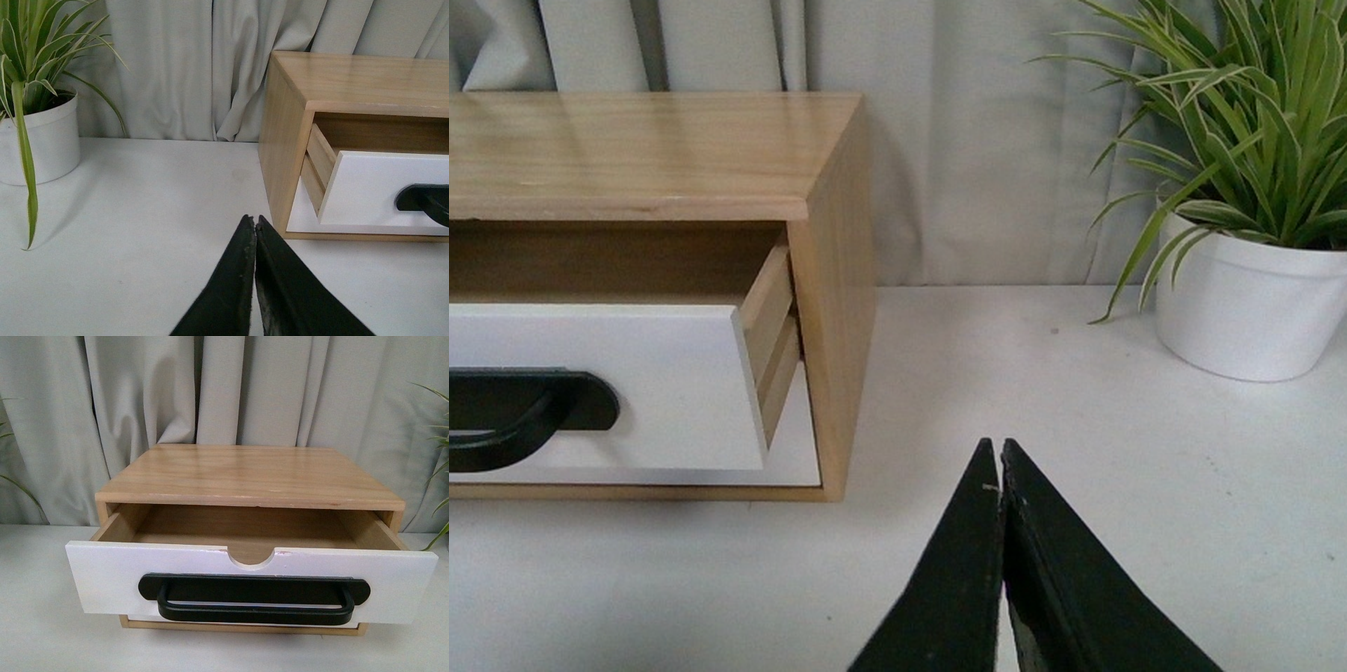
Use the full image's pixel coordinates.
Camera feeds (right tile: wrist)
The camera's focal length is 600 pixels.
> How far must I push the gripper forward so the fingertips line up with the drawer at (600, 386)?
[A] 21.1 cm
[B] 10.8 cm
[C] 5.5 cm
[B]
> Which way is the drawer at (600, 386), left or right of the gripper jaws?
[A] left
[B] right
[A]
